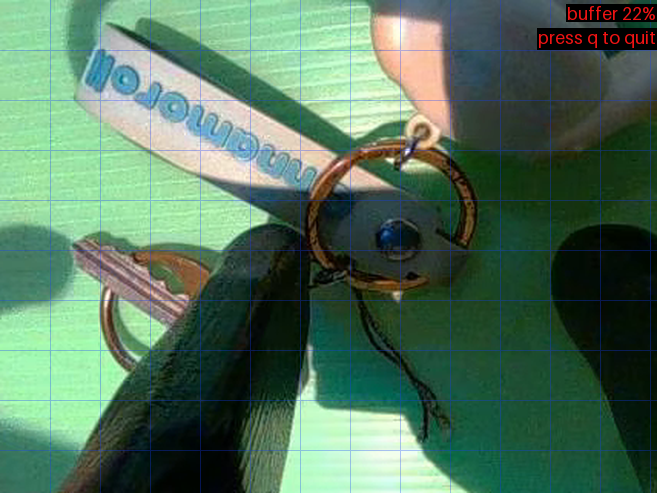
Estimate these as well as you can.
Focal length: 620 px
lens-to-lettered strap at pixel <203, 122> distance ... 0.099 m
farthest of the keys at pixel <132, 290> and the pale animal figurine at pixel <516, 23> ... The keys
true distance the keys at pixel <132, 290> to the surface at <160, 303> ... 0.006 m
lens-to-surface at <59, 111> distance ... 0.116 m
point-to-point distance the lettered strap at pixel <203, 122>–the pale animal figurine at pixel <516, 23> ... 0.050 m
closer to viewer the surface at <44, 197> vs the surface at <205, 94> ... The surface at <205, 94>
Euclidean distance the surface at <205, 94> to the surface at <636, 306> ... 0.070 m
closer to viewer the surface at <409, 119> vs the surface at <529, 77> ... The surface at <529, 77>
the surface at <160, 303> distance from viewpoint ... 0.114 m
